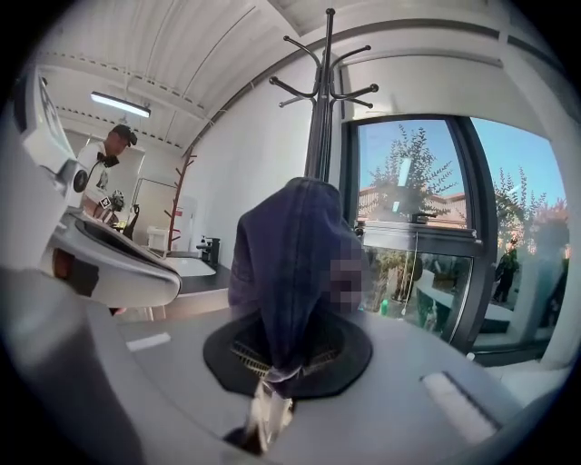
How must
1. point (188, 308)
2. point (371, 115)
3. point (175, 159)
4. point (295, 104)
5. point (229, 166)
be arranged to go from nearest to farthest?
1. point (188, 308)
2. point (371, 115)
3. point (295, 104)
4. point (229, 166)
5. point (175, 159)

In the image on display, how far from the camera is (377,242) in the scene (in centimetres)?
60.6

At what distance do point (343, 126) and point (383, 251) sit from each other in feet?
2.549

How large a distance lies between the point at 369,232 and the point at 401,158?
448 mm

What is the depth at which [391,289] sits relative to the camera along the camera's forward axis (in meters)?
0.634

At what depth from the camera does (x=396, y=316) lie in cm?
59.4

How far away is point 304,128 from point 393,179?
527 millimetres

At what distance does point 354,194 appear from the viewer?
2.236 feet

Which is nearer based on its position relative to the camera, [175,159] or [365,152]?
[365,152]

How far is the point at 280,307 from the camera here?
77 mm

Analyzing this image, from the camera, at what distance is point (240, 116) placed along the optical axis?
3.802ft

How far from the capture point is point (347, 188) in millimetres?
698

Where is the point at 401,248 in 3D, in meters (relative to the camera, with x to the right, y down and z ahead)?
(0.506, 0.086, 0.534)

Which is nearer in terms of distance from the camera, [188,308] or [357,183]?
[188,308]

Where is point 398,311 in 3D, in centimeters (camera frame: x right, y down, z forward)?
(59.9, 46.6, 59.4)

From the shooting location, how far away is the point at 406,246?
522 millimetres

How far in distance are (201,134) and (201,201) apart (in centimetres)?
220.2
